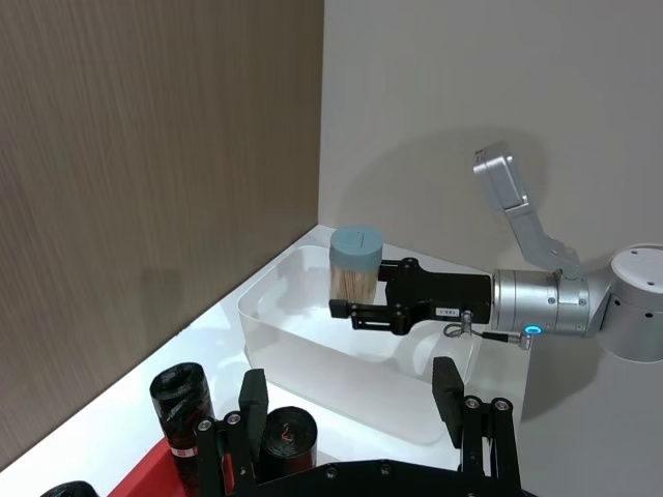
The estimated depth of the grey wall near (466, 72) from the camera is 688 millimeters.
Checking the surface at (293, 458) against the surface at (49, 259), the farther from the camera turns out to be the surface at (49, 259).
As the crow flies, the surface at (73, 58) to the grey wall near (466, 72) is 573 millimeters.
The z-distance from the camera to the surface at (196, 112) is 553 millimeters.
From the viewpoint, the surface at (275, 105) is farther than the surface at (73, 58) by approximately 307 millimeters.
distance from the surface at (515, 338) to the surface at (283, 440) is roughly 231 millimeters
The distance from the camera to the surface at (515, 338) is 384 millimeters.
